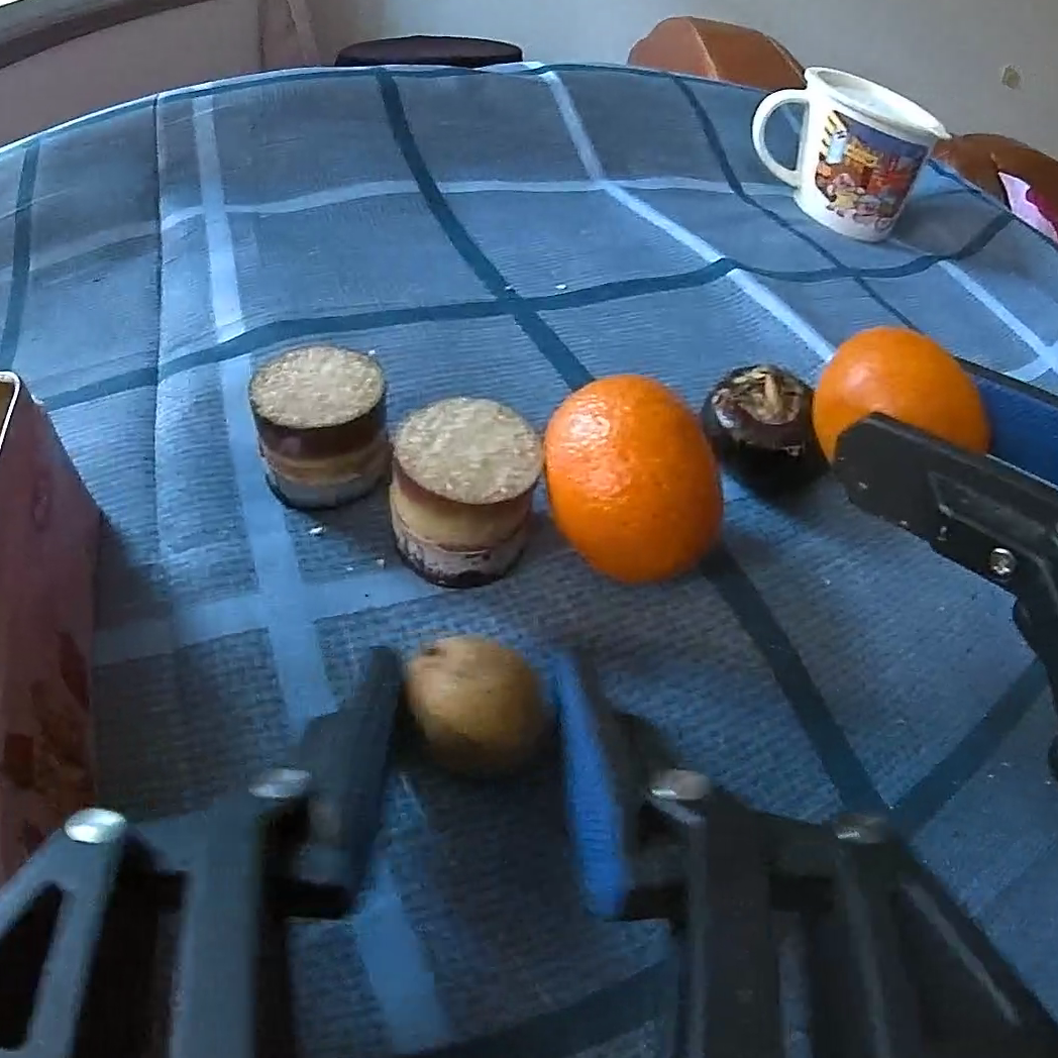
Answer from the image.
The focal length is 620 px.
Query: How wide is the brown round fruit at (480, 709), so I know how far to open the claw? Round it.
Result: 2 cm.
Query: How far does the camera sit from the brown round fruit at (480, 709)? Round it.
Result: 10 cm.
